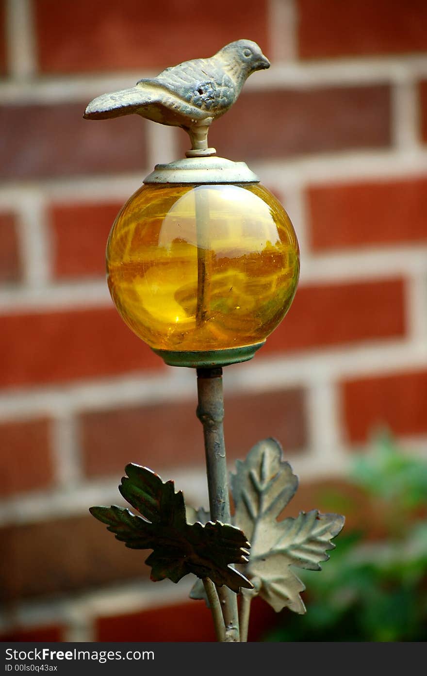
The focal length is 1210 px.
- Can you estimate how far the metal leaf at x=273, y=535 is from the garden stake ornament at x=210, y=323?
A: 140 millimeters B: 329 millimeters C: 214 millimeters D: 504 millimeters
- A
- Find the distance between the yellow glass sphere at x=203, y=264 and the metal bird figurine at x=188, y=92.
A: 90 millimeters B: 188 millimeters
- A
- Estimate the distance between the camera and the surface at x=155, y=203.
A: 600 millimeters B: 1155 millimeters C: 2223 millimeters
- A
- How far from the camera would you say the metal leaf at x=273, y=535 is?
A: 1268 millimeters B: 671 millimeters C: 2394 millimeters D: 355 millimeters
- B
